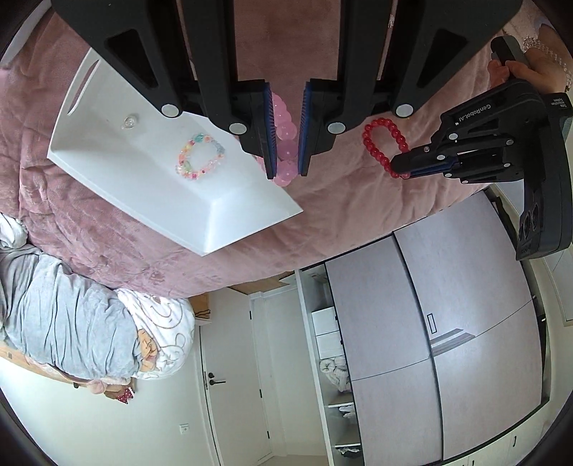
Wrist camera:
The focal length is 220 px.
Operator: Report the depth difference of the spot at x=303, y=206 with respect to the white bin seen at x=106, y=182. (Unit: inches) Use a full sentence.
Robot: Along the optical axis, the spot at x=303, y=206 is offset behind the white bin seen at x=106, y=182 by 7.7 inches.
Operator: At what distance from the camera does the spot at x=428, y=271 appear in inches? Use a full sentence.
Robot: The estimated depth of the spot at x=428, y=271 from the camera is 50.3 inches.
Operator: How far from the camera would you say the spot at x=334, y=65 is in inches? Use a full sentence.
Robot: The distance from the camera to the spot at x=334, y=65 is 8.0 inches.
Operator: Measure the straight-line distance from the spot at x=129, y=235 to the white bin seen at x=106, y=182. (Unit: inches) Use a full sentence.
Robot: The spot at x=129, y=235 and the white bin seen at x=106, y=182 are 10.8 inches apart.
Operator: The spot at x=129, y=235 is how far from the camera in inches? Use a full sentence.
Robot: Relative to the camera, the spot at x=129, y=235 sits at a depth of 16.6 inches.
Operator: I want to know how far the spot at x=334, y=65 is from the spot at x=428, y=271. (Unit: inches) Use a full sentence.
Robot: The spot at x=428, y=271 lies at a distance from the spot at x=334, y=65 of about 59.2 inches.
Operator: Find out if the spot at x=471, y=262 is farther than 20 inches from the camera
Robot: Yes
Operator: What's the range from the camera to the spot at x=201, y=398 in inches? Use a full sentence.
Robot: The z-distance from the camera to the spot at x=201, y=398 is 50.8 inches.
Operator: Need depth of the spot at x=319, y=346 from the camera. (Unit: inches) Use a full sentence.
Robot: From where the picture was taken, the spot at x=319, y=346 is about 59.5 inches away.
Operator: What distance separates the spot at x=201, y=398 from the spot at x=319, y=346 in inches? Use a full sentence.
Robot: Going straight from the spot at x=201, y=398 to the spot at x=319, y=346 covers 42.3 inches.
